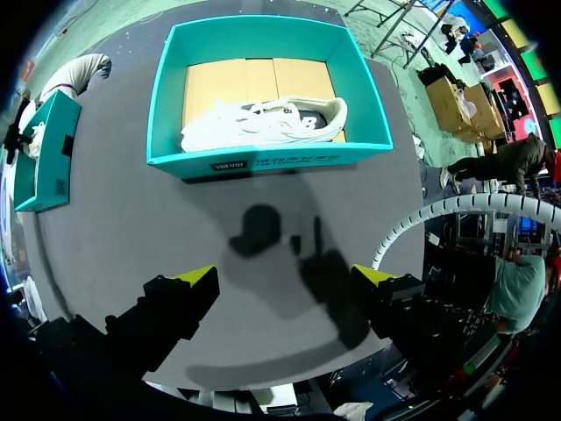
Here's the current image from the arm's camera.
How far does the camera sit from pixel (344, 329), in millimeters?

387 millimeters

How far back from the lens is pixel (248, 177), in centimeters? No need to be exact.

35 centimeters

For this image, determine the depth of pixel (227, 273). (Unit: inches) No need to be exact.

13 inches

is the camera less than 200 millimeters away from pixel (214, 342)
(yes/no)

no

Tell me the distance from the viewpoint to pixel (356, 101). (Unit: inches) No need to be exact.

12 inches

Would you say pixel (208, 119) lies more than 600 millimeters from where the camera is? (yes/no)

no

